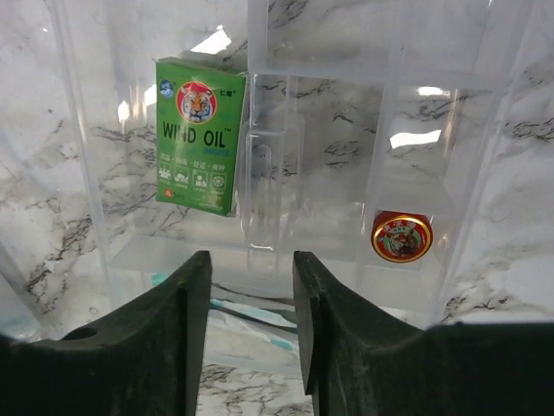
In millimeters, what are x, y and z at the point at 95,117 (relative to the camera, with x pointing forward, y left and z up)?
(173, 83, 41)

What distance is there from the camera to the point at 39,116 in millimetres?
177

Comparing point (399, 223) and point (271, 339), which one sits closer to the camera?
point (399, 223)

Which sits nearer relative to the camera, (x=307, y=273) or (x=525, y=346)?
(x=525, y=346)

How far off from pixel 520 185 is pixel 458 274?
49 mm

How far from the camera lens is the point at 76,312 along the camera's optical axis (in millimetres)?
234

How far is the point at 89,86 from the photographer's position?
167 mm

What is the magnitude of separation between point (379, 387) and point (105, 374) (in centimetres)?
3.6

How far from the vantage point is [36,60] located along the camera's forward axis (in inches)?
6.50

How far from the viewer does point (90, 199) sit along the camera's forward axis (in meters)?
0.20

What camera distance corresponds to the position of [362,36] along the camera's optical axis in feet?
0.47

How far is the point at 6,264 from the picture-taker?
0.23 metres

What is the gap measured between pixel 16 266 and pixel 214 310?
12.5 centimetres

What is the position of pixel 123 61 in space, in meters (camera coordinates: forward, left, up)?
(0.160, 0.065, 0.062)

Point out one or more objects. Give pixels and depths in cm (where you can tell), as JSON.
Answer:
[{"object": "small round red tin", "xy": [401, 236], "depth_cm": 16.5}, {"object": "clear plastic tray", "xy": [258, 71]}, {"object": "green box", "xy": [199, 135], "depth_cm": 14.3}]

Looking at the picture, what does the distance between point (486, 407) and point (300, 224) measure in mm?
152

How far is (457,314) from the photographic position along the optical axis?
0.632ft

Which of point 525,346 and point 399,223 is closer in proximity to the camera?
point 525,346
